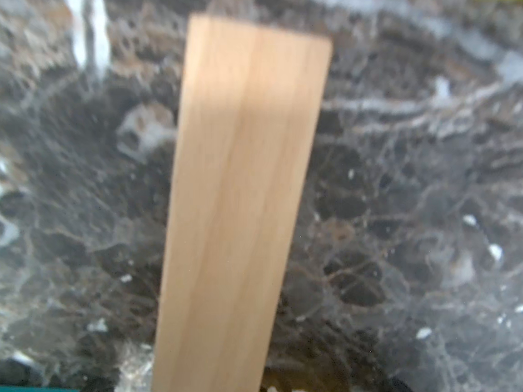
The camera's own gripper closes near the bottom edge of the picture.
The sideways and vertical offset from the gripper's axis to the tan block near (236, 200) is 0.2 centimeters to the left and 6.0 centimeters up.
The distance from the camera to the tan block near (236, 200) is 7.0 centimeters.
